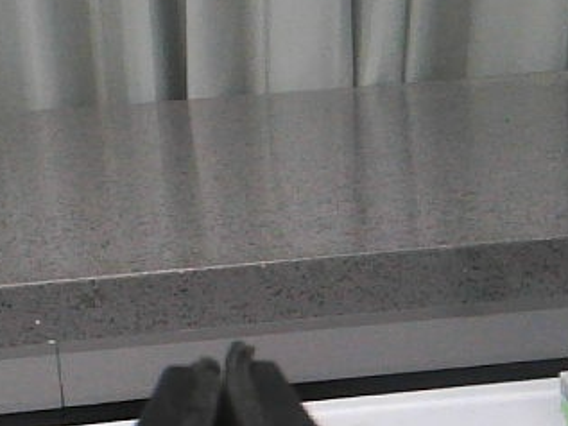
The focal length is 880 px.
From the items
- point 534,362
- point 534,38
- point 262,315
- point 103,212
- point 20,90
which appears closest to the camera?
point 262,315

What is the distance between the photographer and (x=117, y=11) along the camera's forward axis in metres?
1.111

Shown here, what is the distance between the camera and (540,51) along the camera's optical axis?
3.996ft

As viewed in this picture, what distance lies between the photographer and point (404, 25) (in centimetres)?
115.5

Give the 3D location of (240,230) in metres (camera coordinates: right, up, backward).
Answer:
(-0.029, -0.011, -0.588)

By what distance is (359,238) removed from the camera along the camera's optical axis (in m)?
0.556

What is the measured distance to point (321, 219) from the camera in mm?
602

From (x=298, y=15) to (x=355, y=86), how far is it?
0.405ft

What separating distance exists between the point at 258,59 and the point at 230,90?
55mm

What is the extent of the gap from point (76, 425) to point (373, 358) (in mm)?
191

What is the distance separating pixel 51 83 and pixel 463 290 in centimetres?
73.2

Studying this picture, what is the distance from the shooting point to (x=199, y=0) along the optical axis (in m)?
1.103

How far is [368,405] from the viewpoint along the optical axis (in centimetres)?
54.8

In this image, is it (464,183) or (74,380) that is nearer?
(74,380)

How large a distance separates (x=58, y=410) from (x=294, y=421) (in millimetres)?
472

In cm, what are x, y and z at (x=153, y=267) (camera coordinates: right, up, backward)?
(-7.8, -3.3, -52.1)

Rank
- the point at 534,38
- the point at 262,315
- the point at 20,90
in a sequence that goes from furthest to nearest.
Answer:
the point at 534,38
the point at 20,90
the point at 262,315

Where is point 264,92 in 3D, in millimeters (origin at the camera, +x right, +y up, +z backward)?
(-26, 160, -1160)

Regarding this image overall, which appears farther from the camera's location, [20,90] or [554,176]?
[20,90]

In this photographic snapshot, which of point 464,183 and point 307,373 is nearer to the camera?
point 307,373

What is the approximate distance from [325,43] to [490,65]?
249 mm

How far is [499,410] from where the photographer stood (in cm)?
53.8

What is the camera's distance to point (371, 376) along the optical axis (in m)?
0.564
